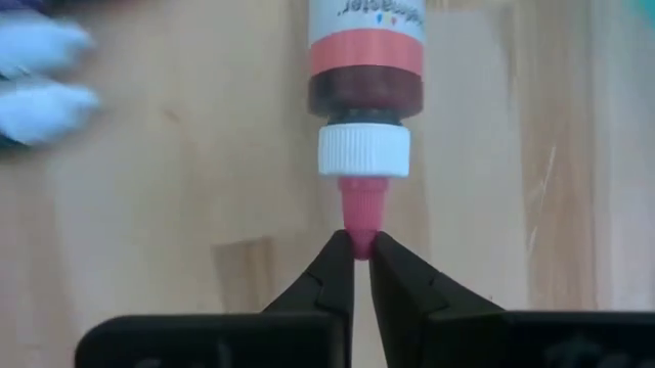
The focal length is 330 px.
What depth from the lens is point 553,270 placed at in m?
0.149

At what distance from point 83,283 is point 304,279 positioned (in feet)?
0.329

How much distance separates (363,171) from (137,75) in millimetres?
89

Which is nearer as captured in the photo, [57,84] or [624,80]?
[57,84]

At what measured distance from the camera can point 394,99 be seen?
8.9cm

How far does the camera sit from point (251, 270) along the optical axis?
13.0 cm

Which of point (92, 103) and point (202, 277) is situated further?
point (202, 277)

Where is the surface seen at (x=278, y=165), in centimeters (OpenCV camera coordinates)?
(-1.9, -0.8, 12.7)

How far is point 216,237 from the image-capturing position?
127mm

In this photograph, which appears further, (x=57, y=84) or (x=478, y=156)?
(x=478, y=156)

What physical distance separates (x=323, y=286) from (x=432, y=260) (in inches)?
3.38

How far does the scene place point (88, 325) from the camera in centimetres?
12.4

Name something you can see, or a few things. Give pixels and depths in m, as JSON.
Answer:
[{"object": "small red plastic food-coloring bottle", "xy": [365, 61], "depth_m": 0.087}]

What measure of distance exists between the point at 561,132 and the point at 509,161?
0.027m

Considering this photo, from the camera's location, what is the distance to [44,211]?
117 mm

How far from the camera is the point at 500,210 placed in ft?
0.467

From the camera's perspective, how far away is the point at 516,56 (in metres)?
0.136

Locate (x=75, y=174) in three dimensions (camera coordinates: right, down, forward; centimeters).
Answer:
(-9.0, -0.4, 11.7)
